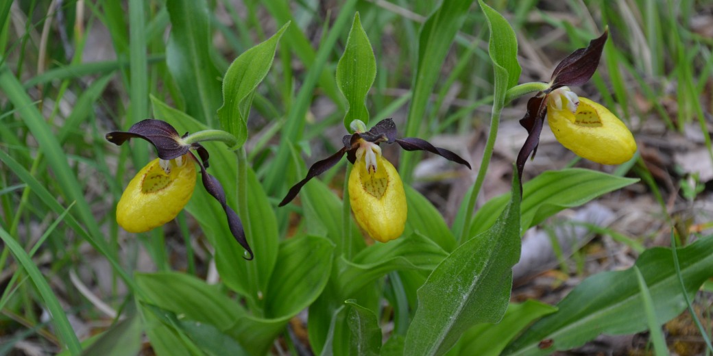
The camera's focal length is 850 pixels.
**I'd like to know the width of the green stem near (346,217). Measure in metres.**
0.003 m

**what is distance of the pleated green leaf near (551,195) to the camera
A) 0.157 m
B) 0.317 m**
B

